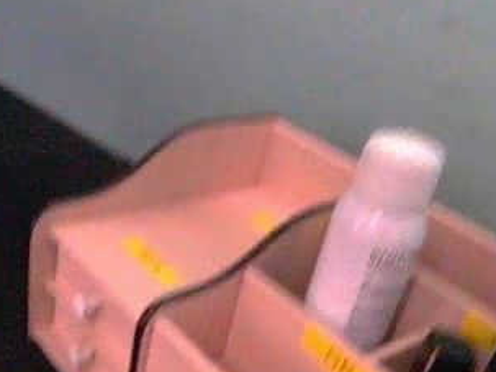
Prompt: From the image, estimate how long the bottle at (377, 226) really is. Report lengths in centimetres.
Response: 9.9 centimetres

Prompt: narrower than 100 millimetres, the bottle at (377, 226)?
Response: Yes

